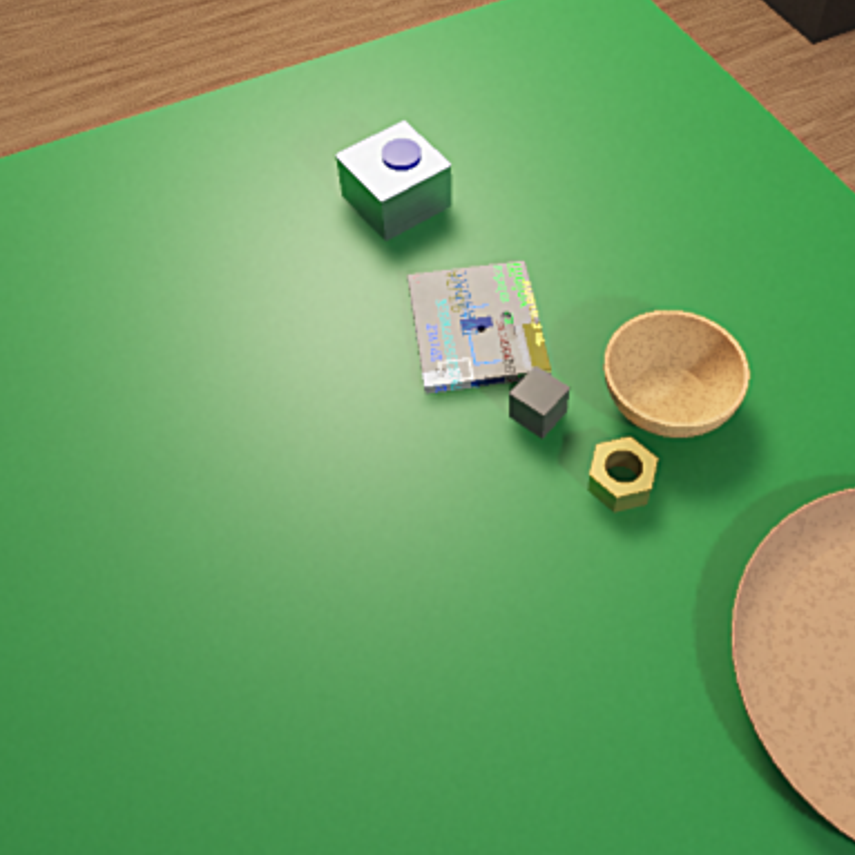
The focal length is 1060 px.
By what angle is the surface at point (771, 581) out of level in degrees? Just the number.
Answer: 23
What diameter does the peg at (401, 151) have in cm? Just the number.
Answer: 3.1
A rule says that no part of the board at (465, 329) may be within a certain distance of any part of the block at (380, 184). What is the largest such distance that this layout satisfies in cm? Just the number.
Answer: 4.5
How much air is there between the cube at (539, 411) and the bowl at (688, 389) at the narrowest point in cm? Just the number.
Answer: 2.4
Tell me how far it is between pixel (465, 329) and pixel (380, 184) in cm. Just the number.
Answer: 13.0
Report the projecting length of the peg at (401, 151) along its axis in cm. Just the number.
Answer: 0.7
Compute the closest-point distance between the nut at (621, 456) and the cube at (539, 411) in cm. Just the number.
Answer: 3.6
